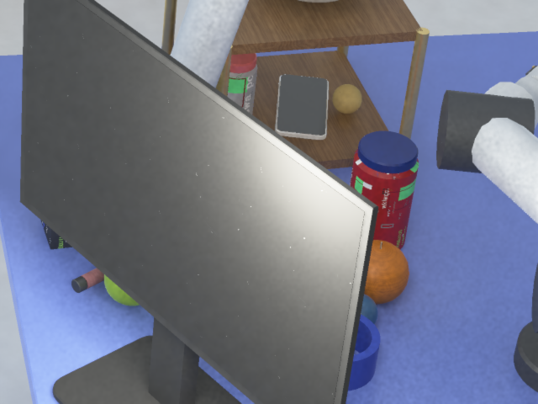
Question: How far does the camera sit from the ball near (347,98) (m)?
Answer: 2.6 m.

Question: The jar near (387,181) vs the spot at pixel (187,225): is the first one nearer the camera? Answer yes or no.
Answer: No.

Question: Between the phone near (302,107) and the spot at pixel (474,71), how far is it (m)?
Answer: 0.3 m.

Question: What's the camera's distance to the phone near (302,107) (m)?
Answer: 2.6 m.

